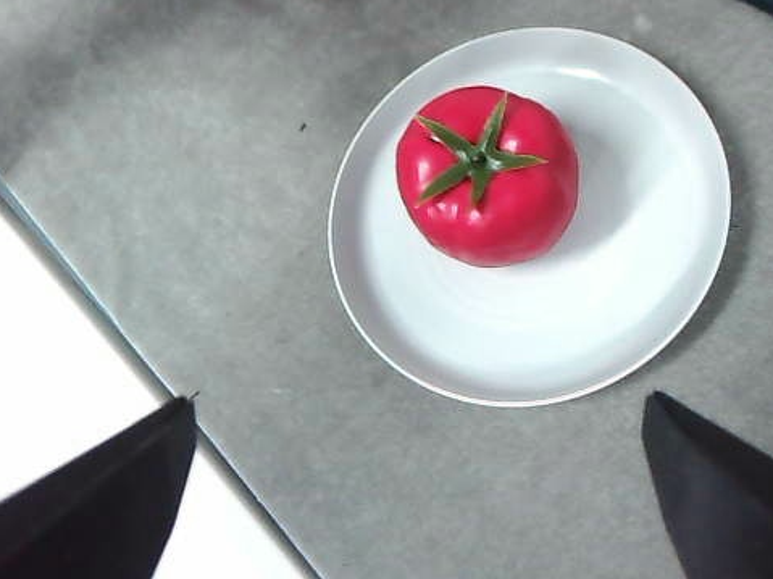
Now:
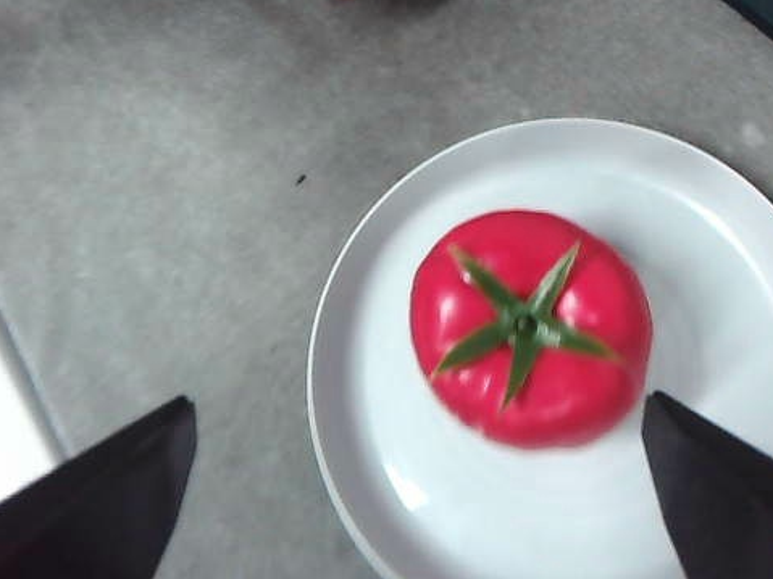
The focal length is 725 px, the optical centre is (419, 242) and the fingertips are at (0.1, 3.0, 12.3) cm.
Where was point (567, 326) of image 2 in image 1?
[507, 154]
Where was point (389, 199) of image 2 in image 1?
[376, 116]
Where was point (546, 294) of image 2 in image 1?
[490, 135]
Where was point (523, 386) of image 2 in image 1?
[481, 200]
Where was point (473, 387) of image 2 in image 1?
[447, 212]
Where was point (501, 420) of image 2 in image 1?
[470, 230]
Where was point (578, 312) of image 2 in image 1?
[514, 142]
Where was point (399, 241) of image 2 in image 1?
[387, 148]
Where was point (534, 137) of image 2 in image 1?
[478, 53]
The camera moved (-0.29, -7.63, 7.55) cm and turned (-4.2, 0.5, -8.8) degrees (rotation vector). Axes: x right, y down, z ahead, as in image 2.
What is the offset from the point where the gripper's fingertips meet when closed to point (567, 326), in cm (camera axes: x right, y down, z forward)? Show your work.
Same point in image 1: (507, 154)
Lens distortion: small
Corrected for the turn = (507, 154) rotated by (4.2, -0.5, 8.8) degrees = (518, 114)
Parallax in y = 114 - 326 = -212 px
Pixels from centre = 114 - 242 = -128 px
Depth = (focal length * move down - pixels from centre * move ahead) / parallax = (725 * (-7.63) - (-128) * 7.55) / (-212) = (-5531.75 - (-966.4)) / (-212) = -4565.35 / (-212) = 21.5 cm
Right of the camera = (x - centre x) * depth / focal length = (567 - 419) * 21.5 / 725 = 4.4 cm
Down from the camera = (y - centre y) * depth / focal length = (326 - 242) * 21.5 / 725 = 2.5 cm
Offset = (right, down, depth) - fingertips = (4.4, 2.5, 21.5) - (0.1, 3.0, 12.3) = (4.3, -0.5, 9.2) cm
Would closing now pinch that exact spot? no
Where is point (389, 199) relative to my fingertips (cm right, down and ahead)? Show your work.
Same point in image 1: (376, 116)
Lens distortion: small
Corrected for the turn = (376, 116) rotated by (4.2, -0.5, 8.8) degrees = (393, 55)
Parallax in y = 55 - 199 = -144 px
Pixels from centre = 55 - 242 = -187 px
Depth = (focal length * move down - pixels from centre * move ahead) / parallax = (725 * (-7.63) - (-187) * 7.55) / (-144) = (-5531.75 - (-1411.85)) / (-144) = -4119.9 / (-144) = 28.6 cm
Right of the camera = (x - centre x) * depth / focal length = (389 - 419) * 28.6 / 725 = -1.2 cm
Down from the camera = (y - centre y) * depth / focal length = (199 - 242) * 28.6 / 725 = -1.7 cm
Offset = (right, down, depth) - fingertips = (-1.2, -1.7, 28.6) - (0.1, 3.0, 12.3) = (-1.3, -4.7, 16.3) cm
Would closing now pinch that exact spot? no
